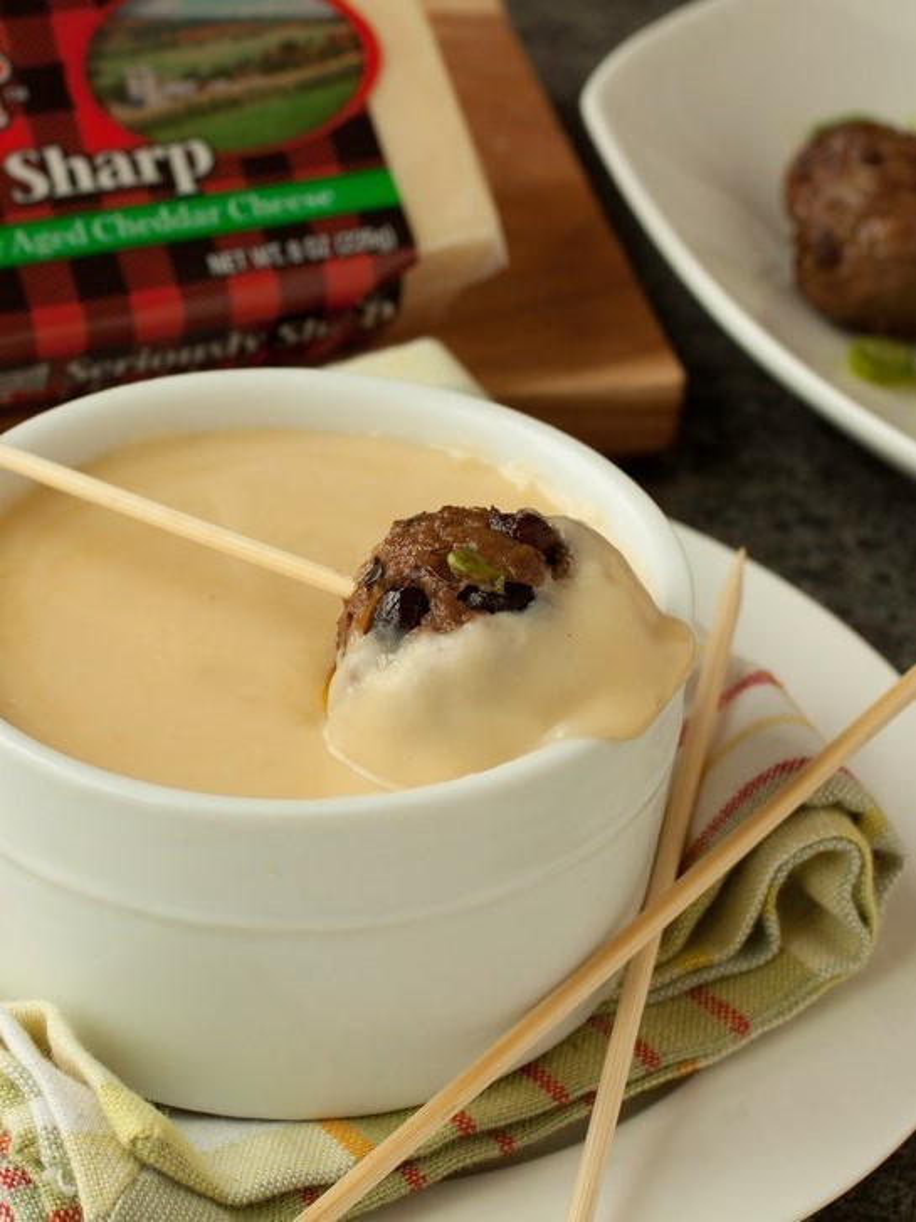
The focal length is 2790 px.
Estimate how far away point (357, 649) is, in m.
0.348
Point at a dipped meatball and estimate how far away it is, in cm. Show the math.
Pixel: (493, 644)
Endpoints: (331, 678), (684, 624)
Size in the image = √((684 - 331)² + (678 - 624)²) = 357 px
True size ≈ 4.4 cm
Distance = focal length · true size / size in the image = 2790 · 4.4 / 357 = 34.4 cm
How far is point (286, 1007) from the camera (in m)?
0.344
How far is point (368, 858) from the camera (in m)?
0.330
